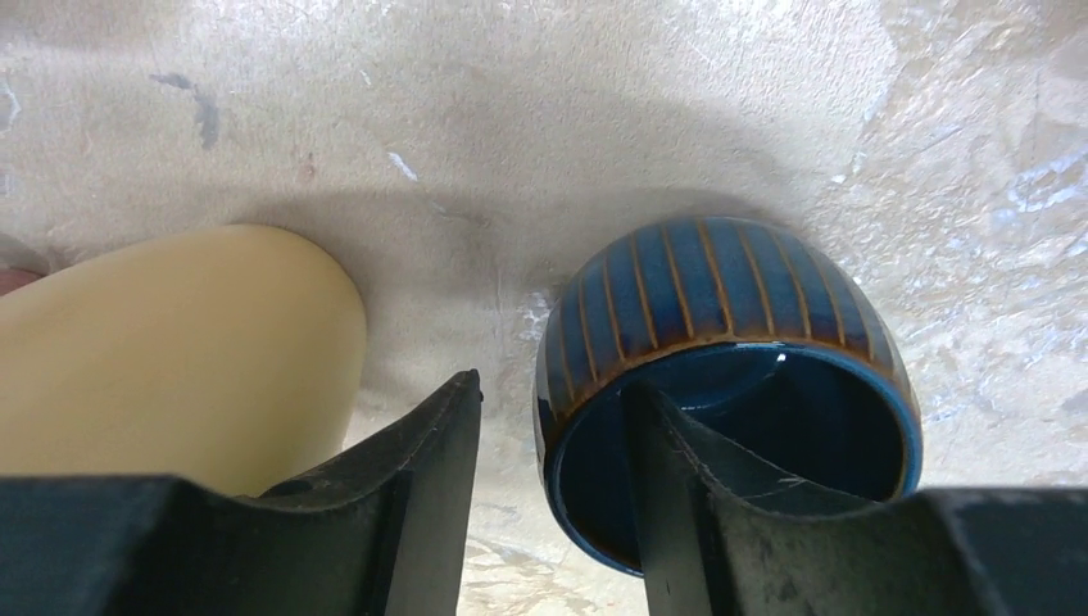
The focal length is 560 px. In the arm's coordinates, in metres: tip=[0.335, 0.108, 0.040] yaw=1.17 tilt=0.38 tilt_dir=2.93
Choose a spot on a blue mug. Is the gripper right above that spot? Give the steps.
Blue mug: at (712, 311)
Where the gripper would land: (547, 414)
Offset right in the image ≈ 0.035 m
Offset up in the image ≈ 0.041 m
Image right, in the arm's axes = (cos(yaw), sin(yaw)) = (cos(1.17), sin(1.17)) = (0.390, 0.921)
Image up, in the arm's axes = (-sin(yaw), cos(yaw)) = (-0.921, 0.390)
Move = offset right × image right + offset up × image up = 0.035 × (0.390, 0.921) + 0.041 × (-0.921, 0.390) = (-0.024, 0.048) m
Goal = tip + move = (0.335, 0.108) + (-0.024, 0.048) = (0.311, 0.156) m
Distance to move = √((-0.024)² + 0.048²) = 0.054 m
Lined up (within 0.02 m)? 0.054 ≥ 0.02, so no
